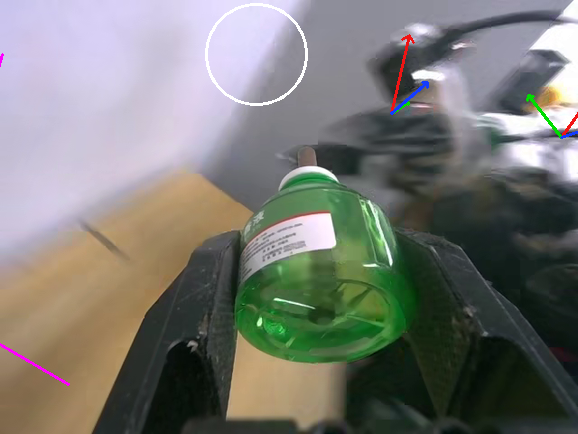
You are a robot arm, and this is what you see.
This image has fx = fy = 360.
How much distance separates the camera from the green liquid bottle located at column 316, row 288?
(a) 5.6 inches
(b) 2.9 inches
(b) 2.9 inches

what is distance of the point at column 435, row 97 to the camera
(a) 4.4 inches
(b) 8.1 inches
(b) 8.1 inches

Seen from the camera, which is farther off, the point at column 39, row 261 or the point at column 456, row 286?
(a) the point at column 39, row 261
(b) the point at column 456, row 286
(a) the point at column 39, row 261

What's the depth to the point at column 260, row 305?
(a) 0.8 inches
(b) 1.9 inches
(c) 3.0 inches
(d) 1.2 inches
(c) 3.0 inches

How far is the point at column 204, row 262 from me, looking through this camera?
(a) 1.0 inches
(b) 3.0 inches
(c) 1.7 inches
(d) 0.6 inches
(b) 3.0 inches

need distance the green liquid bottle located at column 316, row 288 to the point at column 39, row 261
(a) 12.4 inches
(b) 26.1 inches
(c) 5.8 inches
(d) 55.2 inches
(a) 12.4 inches

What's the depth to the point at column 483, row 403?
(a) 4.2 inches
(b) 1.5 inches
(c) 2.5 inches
(c) 2.5 inches

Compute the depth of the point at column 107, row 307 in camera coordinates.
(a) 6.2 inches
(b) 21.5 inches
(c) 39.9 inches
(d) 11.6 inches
(d) 11.6 inches

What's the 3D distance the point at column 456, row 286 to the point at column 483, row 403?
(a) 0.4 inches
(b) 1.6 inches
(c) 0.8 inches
(c) 0.8 inches

